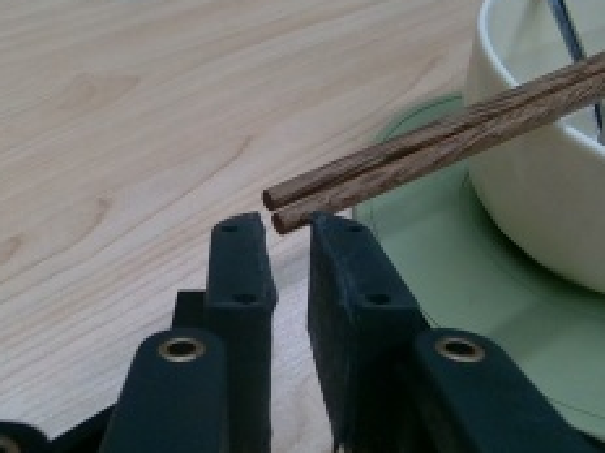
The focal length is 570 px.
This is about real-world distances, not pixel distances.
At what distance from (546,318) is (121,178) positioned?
153 millimetres

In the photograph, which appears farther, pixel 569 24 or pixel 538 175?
pixel 569 24

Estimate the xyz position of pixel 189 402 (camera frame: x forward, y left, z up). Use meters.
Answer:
(0.061, 0.012, -0.019)

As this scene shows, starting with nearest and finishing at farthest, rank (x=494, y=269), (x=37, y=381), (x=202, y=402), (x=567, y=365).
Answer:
(x=202, y=402) → (x=37, y=381) → (x=567, y=365) → (x=494, y=269)

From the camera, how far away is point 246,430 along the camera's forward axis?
79mm

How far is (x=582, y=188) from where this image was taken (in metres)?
0.147

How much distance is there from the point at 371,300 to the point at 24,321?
128 millimetres

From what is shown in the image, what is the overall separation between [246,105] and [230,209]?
6.2cm

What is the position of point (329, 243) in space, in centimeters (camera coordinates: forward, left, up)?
(9.5, -0.4, -0.3)

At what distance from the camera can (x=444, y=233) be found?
0.669ft

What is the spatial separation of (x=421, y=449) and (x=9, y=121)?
21.6 centimetres

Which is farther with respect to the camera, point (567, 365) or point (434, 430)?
point (567, 365)

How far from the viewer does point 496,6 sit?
0.605ft

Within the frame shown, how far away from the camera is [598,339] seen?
0.601 feet

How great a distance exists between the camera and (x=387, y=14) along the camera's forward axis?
31.0 cm

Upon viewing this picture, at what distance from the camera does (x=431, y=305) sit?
0.183 m

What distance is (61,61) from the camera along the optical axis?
25.4 cm

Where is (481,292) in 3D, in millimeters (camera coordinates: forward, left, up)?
(189, -56, -21)

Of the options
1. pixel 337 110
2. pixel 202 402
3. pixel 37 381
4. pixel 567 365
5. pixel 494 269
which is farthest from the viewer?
pixel 337 110

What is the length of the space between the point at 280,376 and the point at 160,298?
0.149 ft

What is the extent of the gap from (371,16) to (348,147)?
107 mm

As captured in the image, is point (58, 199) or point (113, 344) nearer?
point (113, 344)

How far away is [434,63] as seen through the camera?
0.283 metres
